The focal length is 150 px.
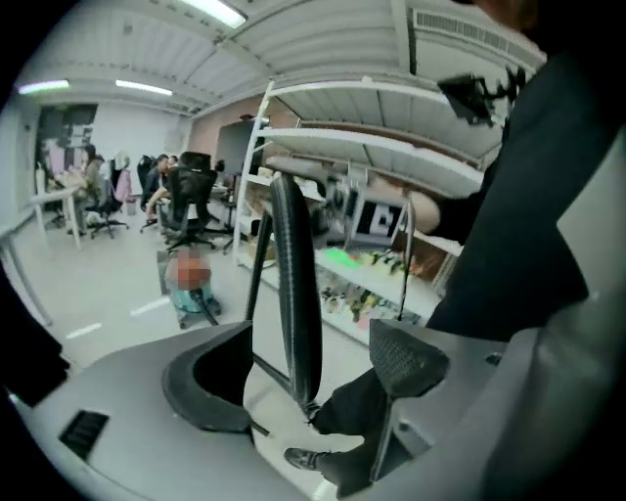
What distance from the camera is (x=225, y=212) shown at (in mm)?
2486

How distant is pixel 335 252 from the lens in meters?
1.074

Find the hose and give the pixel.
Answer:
[292,285]

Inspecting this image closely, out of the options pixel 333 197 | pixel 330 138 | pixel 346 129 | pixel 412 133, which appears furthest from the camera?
pixel 346 129

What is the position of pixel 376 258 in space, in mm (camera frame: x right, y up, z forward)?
(488, -72, 1124)

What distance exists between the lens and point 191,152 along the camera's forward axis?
0.988 metres

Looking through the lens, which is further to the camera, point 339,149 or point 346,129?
point 346,129

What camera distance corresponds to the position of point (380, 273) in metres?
1.106

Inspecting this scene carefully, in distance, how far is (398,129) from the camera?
1.067m

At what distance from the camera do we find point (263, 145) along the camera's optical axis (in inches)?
50.96

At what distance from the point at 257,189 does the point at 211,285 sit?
155.6cm

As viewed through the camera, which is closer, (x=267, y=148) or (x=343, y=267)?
(x=343, y=267)

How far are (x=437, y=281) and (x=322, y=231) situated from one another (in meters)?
1.558

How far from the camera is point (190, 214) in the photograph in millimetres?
1276

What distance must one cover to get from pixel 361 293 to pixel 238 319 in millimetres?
1012

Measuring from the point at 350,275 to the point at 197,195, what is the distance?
1679 millimetres

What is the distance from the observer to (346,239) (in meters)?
0.167

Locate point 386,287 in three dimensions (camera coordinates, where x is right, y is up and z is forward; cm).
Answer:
(49.1, -25.5, 93.3)
